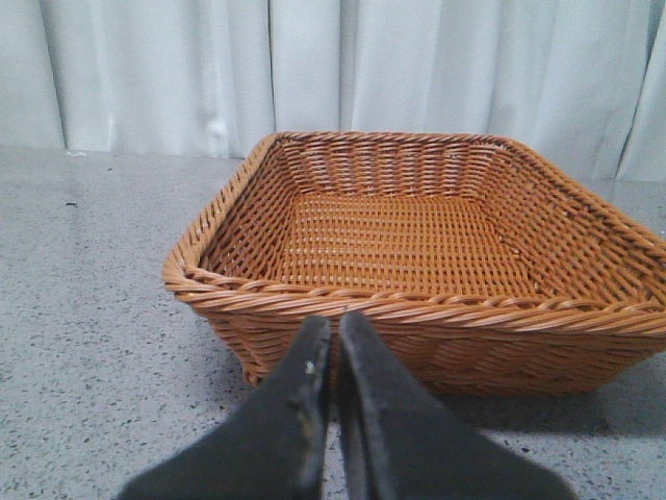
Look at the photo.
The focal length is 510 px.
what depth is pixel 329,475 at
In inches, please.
8.0 in.
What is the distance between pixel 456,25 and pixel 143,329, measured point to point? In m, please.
0.479 m.
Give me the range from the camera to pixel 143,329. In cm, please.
29.1 cm.
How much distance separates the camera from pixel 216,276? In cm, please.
20.0 cm.
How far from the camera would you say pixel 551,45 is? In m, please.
0.586 m.
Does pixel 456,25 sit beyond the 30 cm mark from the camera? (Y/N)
Y.
